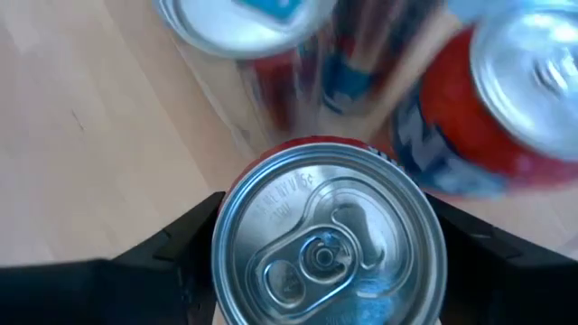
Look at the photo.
Depth to the point at column 281, row 238, please. Answer in millimetres. 77 millimeters.
The point at column 17, row 44 is how far from the point at column 281, row 238 (millimetres)? 364 millimeters.
Can you tell how far the point at column 483, row 77 is from the camera (millimetres)? 100 millimeters.
Depth check: which is nearer the camera, the point at column 547, row 208 or the point at column 74, row 69? The point at column 547, row 208.
Report the depth value at the point at column 532, row 254. Answer in millimetres. 63 millimeters.
